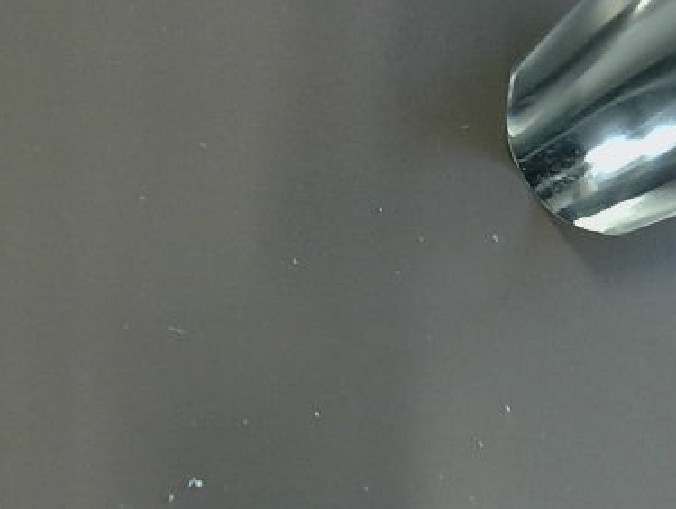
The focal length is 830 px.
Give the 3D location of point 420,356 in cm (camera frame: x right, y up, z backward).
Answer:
(3.1, -3.8, -30.6)

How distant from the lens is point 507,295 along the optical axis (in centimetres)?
30.3

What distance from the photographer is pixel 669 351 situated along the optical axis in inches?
11.53

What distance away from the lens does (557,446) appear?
11.69 inches

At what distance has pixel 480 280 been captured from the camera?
0.999ft

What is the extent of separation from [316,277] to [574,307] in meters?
0.096

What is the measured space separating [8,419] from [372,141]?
174mm

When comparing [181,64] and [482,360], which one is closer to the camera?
[482,360]

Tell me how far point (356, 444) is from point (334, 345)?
0.037 metres

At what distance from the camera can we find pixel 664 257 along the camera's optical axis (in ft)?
0.969

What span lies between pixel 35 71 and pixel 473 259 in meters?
0.183

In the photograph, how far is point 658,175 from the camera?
281 millimetres

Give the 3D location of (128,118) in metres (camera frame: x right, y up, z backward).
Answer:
(-0.079, 0.052, -0.327)

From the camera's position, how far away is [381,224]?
311 mm

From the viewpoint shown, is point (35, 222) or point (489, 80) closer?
point (489, 80)

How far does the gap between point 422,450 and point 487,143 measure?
0.116 meters

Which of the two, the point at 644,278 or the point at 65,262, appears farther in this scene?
the point at 65,262

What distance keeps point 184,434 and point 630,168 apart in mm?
189

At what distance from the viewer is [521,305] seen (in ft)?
0.990

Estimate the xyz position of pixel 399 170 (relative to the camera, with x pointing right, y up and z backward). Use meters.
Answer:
(0.023, 0.031, -0.311)

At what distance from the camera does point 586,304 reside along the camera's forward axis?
0.298m
